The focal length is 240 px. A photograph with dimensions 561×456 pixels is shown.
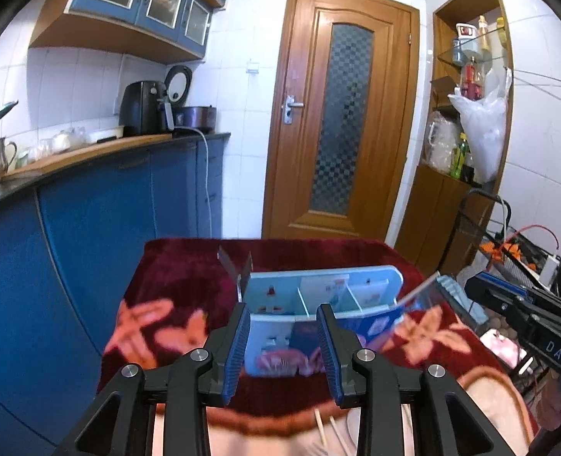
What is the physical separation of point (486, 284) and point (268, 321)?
0.589 ft

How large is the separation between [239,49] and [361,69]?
2.490 feet

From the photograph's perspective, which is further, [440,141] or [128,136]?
[440,141]

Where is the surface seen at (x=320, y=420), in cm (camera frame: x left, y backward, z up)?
(-4.0, -18.1, -19.3)

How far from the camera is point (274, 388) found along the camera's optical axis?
218 millimetres

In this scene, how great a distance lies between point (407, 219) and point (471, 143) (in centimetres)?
77.6

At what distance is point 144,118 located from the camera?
86.6cm

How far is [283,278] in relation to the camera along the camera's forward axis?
24.8 cm

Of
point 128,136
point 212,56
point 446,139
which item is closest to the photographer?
point 128,136

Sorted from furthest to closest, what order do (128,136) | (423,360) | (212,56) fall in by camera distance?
(212,56)
(128,136)
(423,360)

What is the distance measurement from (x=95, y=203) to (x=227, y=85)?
3.802ft

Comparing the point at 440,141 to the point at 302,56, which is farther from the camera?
the point at 302,56

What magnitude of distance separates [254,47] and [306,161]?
840mm

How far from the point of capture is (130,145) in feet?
1.95

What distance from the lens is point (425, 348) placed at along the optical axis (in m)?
0.27

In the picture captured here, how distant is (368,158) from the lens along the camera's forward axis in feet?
4.49

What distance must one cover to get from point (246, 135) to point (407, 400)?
5.031ft

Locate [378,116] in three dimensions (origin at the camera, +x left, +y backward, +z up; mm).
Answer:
(-592, -1255, 692)

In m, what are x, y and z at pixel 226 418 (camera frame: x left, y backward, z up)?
(0.056, -0.177, -0.188)

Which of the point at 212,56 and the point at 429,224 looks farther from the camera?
the point at 212,56

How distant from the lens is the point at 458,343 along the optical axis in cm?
27.3

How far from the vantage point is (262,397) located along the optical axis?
20.5cm

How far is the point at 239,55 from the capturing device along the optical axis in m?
1.21
